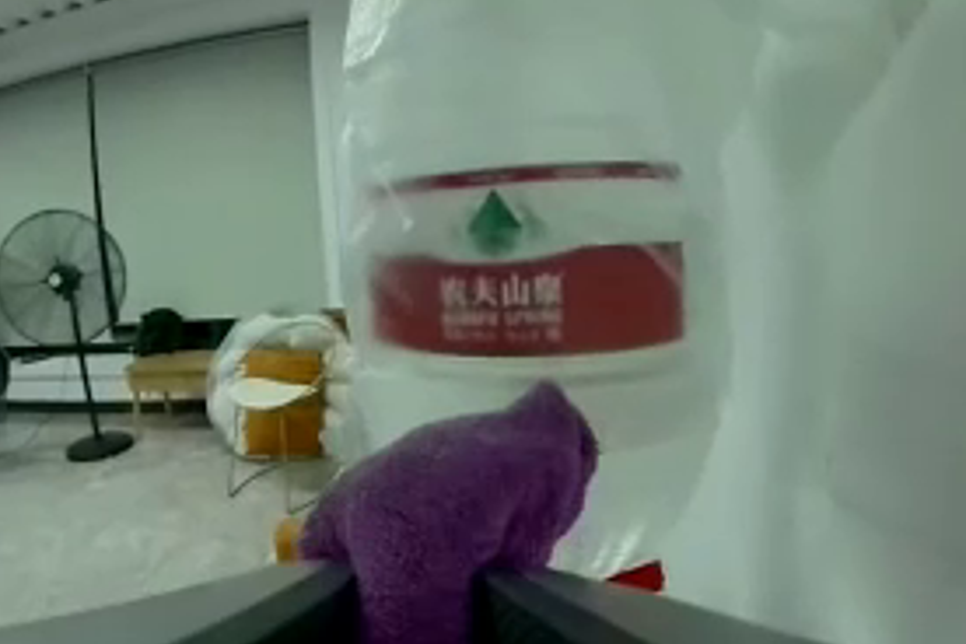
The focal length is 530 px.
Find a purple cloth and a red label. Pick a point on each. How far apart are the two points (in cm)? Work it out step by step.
Purple cloth: at (411, 547), depth ≈ 9.8 cm
Red label: at (596, 299), depth ≈ 26.1 cm
Gap across the image ≈ 10.1 cm
Depth gap = 26.1 - 9.8 = 16.3 cm
Straight-line distance = sqrt(gap across the image^2 + depth gap^2) = sqrt(10.1^2 + 16.3^2) = 19.2 cm
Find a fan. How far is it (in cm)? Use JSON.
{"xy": [61, 260], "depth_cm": 268.2}
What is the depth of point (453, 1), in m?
0.265
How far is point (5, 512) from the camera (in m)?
2.036
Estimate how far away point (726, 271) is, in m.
0.286
